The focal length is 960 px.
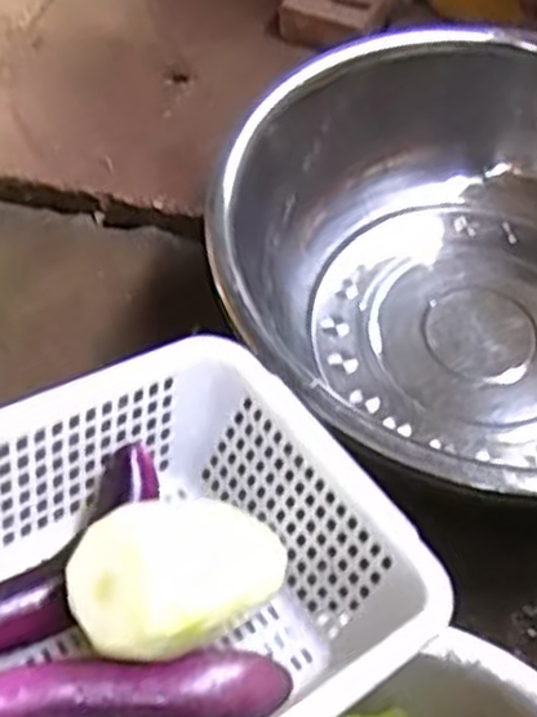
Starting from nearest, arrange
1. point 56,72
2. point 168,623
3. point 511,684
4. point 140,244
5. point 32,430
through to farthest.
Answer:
point 168,623 → point 32,430 → point 511,684 → point 140,244 → point 56,72

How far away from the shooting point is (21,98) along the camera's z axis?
3.442ft

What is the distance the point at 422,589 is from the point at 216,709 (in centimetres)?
12.0

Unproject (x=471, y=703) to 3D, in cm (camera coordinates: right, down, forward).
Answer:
(12.5, 21.2, 59.2)

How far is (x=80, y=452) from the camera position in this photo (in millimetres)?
541

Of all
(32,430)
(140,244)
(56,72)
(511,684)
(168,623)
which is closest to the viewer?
(168,623)

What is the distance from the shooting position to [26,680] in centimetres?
47.2

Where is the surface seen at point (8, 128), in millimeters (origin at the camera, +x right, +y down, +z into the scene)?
(-275, -244, 1025)

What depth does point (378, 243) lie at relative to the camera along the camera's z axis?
0.919 meters

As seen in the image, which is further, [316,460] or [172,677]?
[316,460]

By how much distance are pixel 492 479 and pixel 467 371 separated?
0.811 feet

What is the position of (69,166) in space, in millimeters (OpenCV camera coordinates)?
(-211, -205, 1024)

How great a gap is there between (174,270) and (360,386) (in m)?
0.216

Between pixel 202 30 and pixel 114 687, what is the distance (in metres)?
0.882

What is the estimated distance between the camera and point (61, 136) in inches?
40.59

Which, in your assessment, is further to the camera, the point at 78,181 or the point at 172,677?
the point at 78,181

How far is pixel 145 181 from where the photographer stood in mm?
1049

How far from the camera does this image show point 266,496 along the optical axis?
561 millimetres

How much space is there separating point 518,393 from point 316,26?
54.0cm

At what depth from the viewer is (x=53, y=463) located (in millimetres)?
530

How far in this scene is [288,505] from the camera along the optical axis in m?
0.554

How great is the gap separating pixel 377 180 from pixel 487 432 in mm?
258

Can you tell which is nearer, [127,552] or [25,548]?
[127,552]
